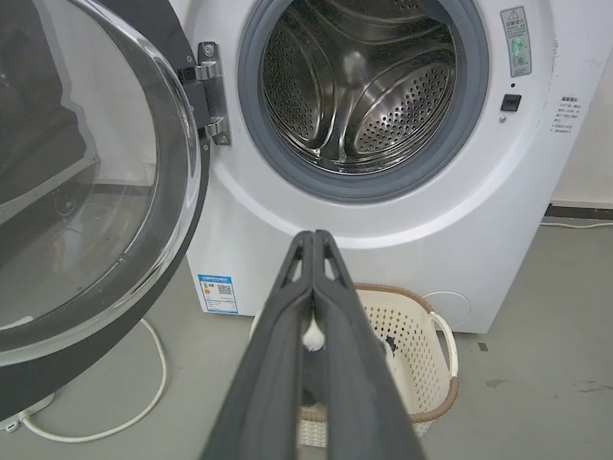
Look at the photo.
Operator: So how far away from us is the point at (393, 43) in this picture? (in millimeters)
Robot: 670
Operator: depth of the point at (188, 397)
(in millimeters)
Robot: 573
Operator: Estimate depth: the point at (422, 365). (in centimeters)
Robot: 51.8
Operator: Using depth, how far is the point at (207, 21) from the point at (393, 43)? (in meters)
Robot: 0.447
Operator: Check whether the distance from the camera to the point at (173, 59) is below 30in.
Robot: yes
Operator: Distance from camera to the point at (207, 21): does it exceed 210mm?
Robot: yes
